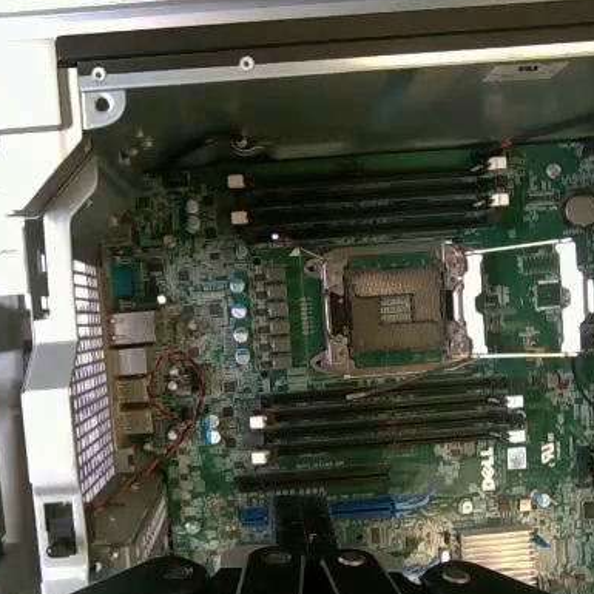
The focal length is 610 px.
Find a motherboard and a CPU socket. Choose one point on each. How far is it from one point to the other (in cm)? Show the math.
Motherboard: at (355, 330), depth ≈ 35.5 cm
CPU socket: at (394, 303), depth ≈ 35.5 cm
Gap across the image ≈ 2.8 cm
Depth gap = 35.5 − 35.5 = 0.0 cm
Straight-line distance = √(gap across the image² + depth gap²) = √(2.8² + 0.0²) = 2.8 cm
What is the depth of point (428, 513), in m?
0.362
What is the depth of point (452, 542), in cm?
36.3
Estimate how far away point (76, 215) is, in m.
0.223
